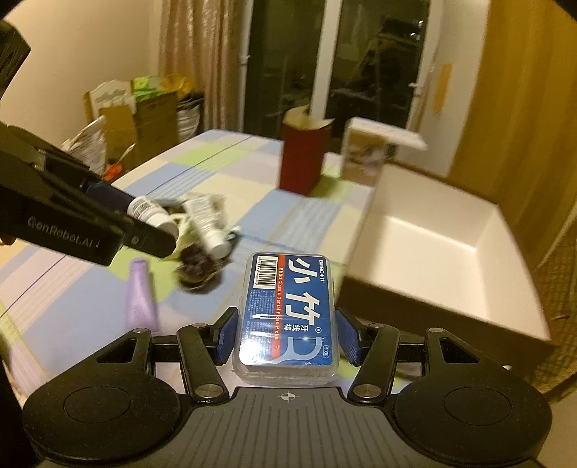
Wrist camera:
From the camera, how far is pixel [454, 361]? Measure in millimetres. Reply in plain English. The picture puts pixel [454, 361] at a depth of 69 millimetres.
Need depth of pixel [301, 44] from the camera. Measure in millimetres. Reply in plain English. The distance between the camera and pixel [301, 44] comes out to 1480 millimetres.
In this picture, how far from the camera is pixel [86, 283]? Measure in millimetres. Reply in plain English. In camera coordinates, pixel [86, 283] has a depth of 302 millimetres.
